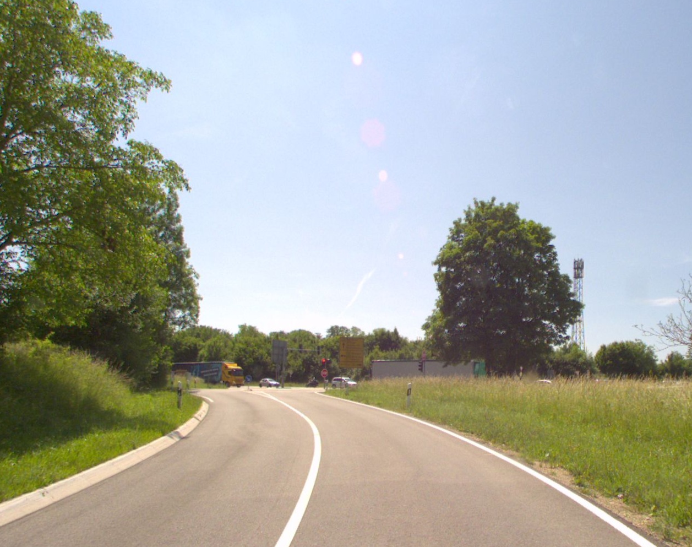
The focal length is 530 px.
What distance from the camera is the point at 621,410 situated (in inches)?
444

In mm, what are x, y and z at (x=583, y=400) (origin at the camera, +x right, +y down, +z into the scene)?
(6232, 3225, 12928)

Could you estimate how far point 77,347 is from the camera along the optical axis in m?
29.0

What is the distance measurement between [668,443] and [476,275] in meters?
29.9

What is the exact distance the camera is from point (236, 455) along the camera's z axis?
9781 mm

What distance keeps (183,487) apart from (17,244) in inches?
483

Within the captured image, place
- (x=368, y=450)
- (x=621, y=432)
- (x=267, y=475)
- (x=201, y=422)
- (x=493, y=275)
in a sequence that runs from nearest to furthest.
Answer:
1. (x=267, y=475)
2. (x=368, y=450)
3. (x=621, y=432)
4. (x=201, y=422)
5. (x=493, y=275)

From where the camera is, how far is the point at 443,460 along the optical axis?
323 inches

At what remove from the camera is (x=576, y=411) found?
43.9 feet

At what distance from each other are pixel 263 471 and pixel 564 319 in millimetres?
36392

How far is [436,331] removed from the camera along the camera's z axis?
3775cm

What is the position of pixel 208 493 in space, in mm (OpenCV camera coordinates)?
(-1723, 2774, 6777)

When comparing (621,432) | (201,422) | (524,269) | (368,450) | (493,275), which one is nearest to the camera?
(368,450)

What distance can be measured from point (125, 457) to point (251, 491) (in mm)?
3728

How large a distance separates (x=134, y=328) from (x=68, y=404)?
55.1ft

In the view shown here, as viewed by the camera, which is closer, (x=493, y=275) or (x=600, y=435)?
(x=600, y=435)

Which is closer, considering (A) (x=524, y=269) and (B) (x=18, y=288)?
(B) (x=18, y=288)

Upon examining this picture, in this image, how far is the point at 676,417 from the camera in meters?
9.71

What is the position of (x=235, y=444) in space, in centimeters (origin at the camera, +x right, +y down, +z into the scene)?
(-227, 355, 1118)

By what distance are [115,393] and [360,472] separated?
16.5 m

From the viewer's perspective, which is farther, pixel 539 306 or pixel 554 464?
pixel 539 306

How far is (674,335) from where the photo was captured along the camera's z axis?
59.5ft

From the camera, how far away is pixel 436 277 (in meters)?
43.6
